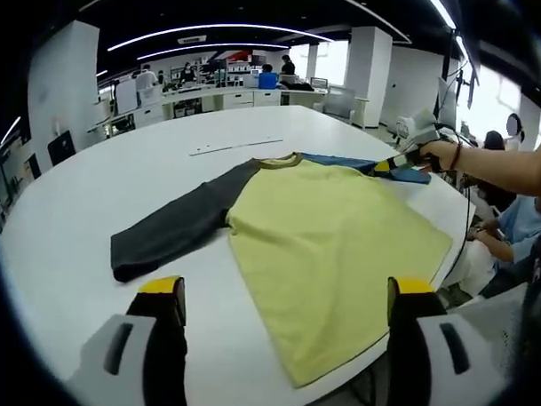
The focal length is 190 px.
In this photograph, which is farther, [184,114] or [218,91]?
[184,114]

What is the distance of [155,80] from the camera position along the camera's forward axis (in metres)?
2.844

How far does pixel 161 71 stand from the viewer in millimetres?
4119

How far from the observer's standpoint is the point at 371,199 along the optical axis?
13.55 inches

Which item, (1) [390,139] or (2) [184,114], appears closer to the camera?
(1) [390,139]

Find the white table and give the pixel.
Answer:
[71,214]

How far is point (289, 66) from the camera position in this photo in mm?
3601

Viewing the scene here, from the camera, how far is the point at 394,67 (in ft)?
10.480

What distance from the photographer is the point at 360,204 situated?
331 millimetres

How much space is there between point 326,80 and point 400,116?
2.193 metres

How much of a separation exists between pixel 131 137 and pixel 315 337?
1026mm

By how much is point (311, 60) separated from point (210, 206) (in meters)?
6.795

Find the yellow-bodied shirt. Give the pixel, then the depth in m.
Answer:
[333, 245], 0.257 m

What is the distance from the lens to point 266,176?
39.4cm

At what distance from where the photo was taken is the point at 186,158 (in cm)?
47.7

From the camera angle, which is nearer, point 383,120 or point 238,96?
point 238,96

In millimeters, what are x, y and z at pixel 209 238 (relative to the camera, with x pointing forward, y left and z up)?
(267, 92, -53)

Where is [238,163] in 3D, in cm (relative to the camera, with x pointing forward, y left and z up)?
(45.0, 7.9, 9.6)

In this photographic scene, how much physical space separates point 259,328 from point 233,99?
245.7cm
